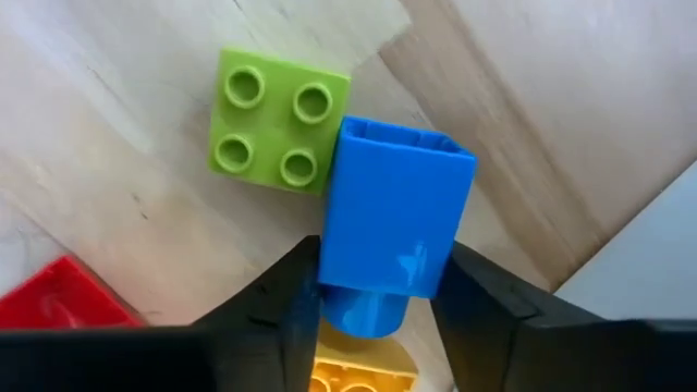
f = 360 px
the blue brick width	31 mm
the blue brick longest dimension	58 mm
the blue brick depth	82 mm
